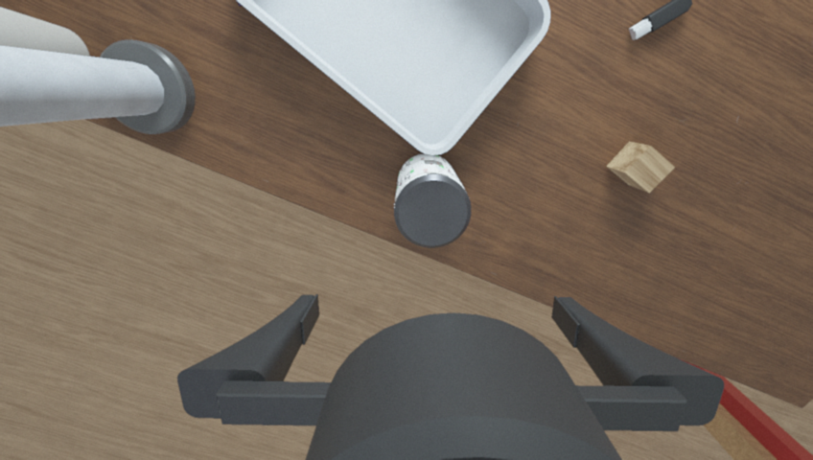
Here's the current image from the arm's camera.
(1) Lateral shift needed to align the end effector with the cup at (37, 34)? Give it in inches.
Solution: Approximately 13.5 in left.
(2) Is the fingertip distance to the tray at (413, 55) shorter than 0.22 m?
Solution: Nope
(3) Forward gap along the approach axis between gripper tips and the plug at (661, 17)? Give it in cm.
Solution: 24.7 cm along the approach axis.
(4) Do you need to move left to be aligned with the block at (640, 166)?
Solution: Nope
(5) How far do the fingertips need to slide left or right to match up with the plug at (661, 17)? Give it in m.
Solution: It comes to 0.228 m right.
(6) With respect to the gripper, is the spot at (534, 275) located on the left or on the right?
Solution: The spot at (534, 275)? right.
